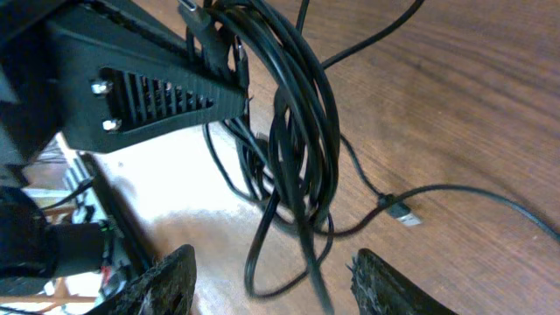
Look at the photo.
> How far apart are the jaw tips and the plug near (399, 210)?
The fingertips are 139 mm from the plug near (399, 210).
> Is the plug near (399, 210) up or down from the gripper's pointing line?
In gripper coordinates, pointing straight at the plug near (399, 210) requires the gripper to move down.
